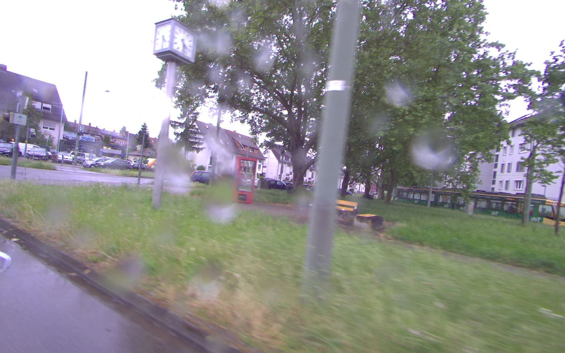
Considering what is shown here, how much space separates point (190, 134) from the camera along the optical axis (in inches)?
2164

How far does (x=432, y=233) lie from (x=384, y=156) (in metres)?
18.7

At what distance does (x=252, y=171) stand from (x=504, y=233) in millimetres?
12048

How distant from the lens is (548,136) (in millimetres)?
15901

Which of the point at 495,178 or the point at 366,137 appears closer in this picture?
the point at 366,137

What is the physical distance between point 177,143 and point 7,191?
49.3 meters

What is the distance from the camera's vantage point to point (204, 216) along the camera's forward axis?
729 centimetres

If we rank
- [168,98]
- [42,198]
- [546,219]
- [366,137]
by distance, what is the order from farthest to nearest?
[546,219], [366,137], [168,98], [42,198]

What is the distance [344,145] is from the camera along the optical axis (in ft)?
11.4

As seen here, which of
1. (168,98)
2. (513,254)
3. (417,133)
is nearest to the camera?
(168,98)

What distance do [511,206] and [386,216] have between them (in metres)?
27.3

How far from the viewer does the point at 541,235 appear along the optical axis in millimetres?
14013

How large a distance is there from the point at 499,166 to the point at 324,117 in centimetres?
5610

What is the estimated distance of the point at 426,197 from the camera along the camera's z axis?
46707 mm

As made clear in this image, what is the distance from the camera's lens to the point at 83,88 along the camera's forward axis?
37.5 m

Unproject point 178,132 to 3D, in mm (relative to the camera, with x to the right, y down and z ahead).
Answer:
(-19464, -9199, 53881)

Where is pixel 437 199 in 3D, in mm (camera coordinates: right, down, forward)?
(23443, 2159, 44188)

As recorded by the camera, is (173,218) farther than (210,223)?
No

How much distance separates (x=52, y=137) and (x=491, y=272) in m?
66.2

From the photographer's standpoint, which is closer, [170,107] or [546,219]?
[170,107]

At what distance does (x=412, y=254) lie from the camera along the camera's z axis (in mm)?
5665

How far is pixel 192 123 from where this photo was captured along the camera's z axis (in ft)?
186

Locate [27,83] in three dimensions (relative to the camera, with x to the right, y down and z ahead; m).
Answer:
(-46.43, -17.68, 52.66)
